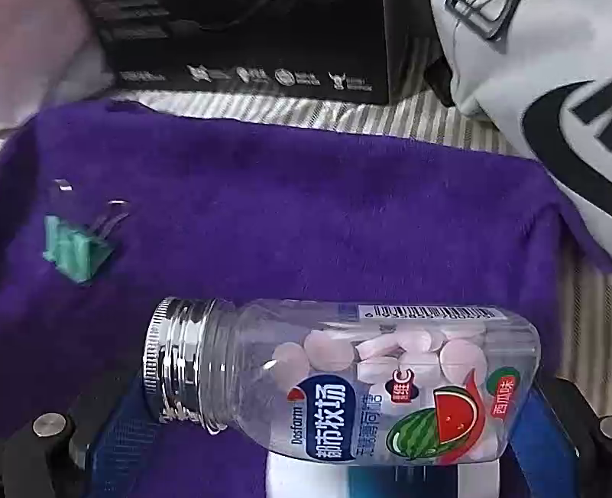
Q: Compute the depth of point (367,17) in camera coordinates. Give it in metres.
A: roughly 0.226 metres
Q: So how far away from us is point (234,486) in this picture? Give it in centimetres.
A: roughly 17.3 centimetres
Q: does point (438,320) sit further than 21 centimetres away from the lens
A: no
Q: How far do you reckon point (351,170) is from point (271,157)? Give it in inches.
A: roughly 1.6 inches
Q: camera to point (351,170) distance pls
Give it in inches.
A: roughly 8.7 inches
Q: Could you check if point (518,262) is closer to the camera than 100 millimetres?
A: no
